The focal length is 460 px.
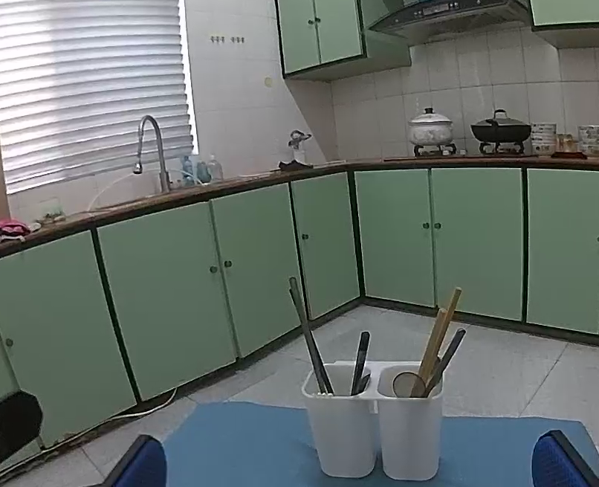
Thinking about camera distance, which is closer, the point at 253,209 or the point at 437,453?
the point at 437,453

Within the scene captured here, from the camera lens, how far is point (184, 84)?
89.52 inches

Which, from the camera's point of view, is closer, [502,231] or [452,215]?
[502,231]

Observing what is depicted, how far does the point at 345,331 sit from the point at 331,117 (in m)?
1.544

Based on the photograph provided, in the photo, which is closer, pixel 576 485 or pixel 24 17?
pixel 576 485

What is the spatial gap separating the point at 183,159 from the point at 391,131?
50.71 inches

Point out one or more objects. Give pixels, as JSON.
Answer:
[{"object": "black-handled utensil", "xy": [360, 360]}, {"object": "spoon", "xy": [409, 384]}]

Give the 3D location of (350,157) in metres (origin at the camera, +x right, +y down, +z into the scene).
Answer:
(0.336, -0.583, 3.059)

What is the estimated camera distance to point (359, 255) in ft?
8.140

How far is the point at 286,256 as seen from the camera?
2.104 m

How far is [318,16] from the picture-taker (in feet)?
7.904

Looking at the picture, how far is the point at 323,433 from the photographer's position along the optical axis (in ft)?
1.548

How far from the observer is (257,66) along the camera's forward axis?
2588mm

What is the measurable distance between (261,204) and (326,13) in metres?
1.234

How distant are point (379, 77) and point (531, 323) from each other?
177.7 centimetres

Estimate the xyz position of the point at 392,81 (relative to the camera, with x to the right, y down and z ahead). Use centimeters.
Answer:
(55.1, -102.5, 269.5)

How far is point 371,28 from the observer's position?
217.9 centimetres

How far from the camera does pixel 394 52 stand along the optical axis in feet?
7.991
